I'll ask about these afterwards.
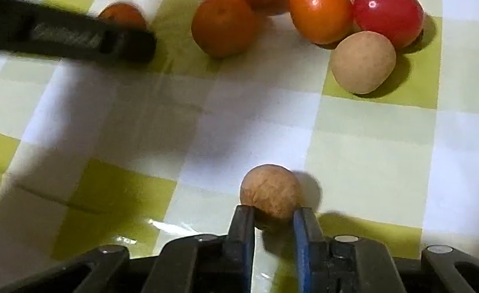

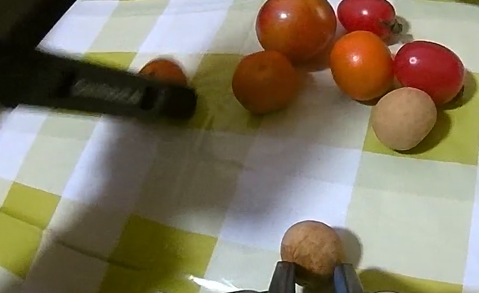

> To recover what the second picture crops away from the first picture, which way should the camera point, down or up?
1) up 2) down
2
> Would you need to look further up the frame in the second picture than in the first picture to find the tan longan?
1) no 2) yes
1
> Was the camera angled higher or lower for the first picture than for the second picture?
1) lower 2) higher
1
